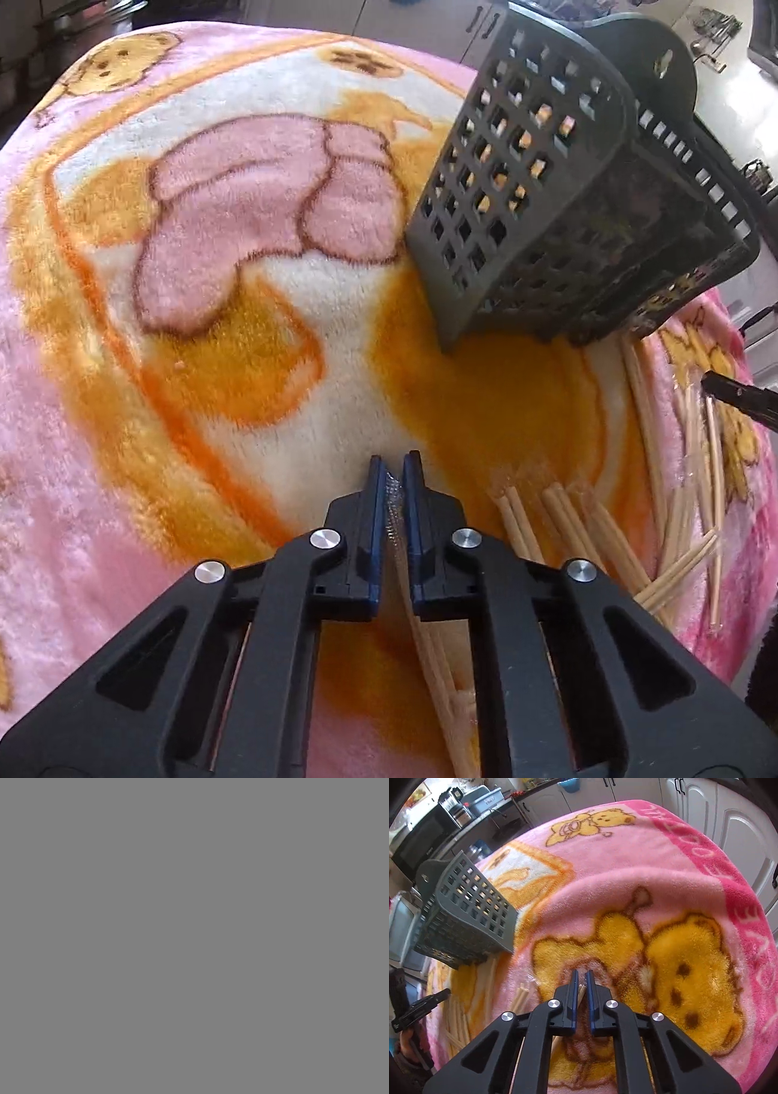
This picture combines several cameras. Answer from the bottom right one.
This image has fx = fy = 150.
For this image, determine the depth of pixel <520, 946>. Answer in a sentence.
Its depth is about 17.0 centimeters.

Please report the distance between the lens and pixel <508, 941>. Tell me briefly.
Approximately 16.7 centimeters.

Pixel <507, 859> to pixel <523, 945>, how far? Answer in a sentence.
The distance is about 29.9 centimeters.

depth from camera for pixel <621, 897>
Answer in a sentence.
I'd estimate 14.4 centimeters.

In this picture, how far from the camera is pixel <660, 939>? Answer in a sentence.
I'd estimate 12.0 centimeters.

In terms of depth, which comes first from the camera: pixel <523, 945> or pixel <534, 818>? Tell me briefly.
Pixel <523, 945>, by the look of it.

